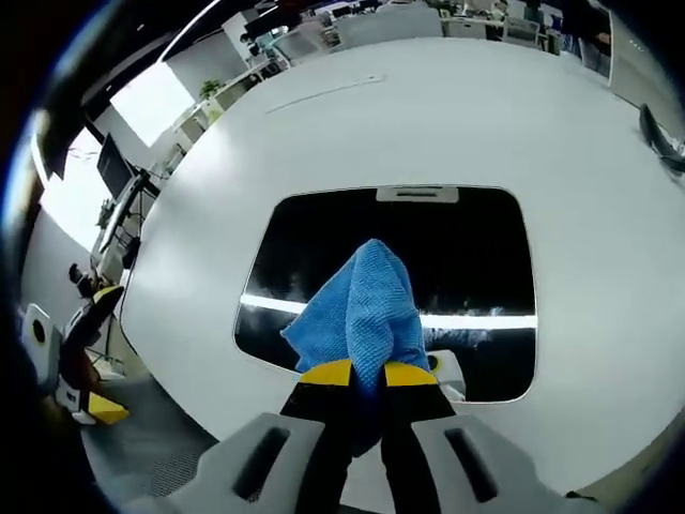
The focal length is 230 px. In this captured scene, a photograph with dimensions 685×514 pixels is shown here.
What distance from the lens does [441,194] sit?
0.17 m

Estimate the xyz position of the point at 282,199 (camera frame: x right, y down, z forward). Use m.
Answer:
(-0.082, -0.069, 0.241)

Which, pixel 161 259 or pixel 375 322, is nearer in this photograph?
pixel 375 322

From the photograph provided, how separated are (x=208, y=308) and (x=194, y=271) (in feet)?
0.25

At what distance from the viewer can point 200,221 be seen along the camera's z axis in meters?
0.29

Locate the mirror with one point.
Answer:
(450,253)

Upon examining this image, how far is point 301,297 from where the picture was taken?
0.17 metres

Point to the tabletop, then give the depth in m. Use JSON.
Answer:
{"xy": [322, 139], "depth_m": 0.278}

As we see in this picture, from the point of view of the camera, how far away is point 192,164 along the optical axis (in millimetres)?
495

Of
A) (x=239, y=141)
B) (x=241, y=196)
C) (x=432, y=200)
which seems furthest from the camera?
(x=239, y=141)

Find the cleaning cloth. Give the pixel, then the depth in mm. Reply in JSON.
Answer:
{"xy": [359, 313], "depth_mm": 110}

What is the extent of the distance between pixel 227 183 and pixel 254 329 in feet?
0.88

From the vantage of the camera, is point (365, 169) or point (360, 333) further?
point (365, 169)

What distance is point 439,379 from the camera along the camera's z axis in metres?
0.11

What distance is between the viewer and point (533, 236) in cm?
13.6

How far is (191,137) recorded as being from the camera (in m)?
3.29

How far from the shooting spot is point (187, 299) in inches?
8.90

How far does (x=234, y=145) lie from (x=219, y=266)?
0.34 m

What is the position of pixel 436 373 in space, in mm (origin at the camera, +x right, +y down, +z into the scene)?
(49, 67, 116)

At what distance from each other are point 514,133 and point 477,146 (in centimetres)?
6.8
